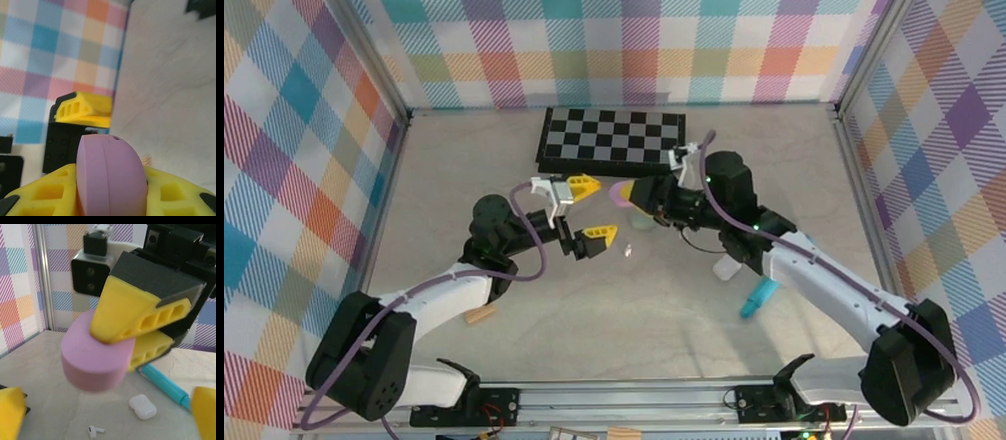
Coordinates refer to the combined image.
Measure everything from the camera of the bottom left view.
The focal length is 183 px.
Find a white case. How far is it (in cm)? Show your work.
Pixel: (142, 406)
Edges: (134, 396), (151, 418)
Span in the image = √((151 − 134)² + (418 − 396)²) = 28 px
Actual span ≈ 5.6 cm
Distance = focal length × actual span ÷ span in the image = 183 × 5.6 ÷ 28 = 36.6 cm
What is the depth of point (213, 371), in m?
0.529
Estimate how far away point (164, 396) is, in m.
0.440
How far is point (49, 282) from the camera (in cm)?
81.3
